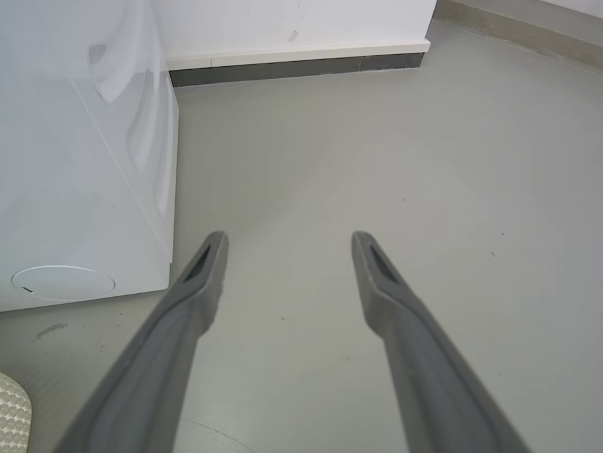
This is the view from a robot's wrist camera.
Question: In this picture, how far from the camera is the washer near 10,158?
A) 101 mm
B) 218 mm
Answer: B) 218 mm

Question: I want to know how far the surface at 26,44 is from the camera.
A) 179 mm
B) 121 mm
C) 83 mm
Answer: A) 179 mm

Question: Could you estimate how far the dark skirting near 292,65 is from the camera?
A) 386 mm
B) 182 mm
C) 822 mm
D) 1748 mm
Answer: C) 822 mm

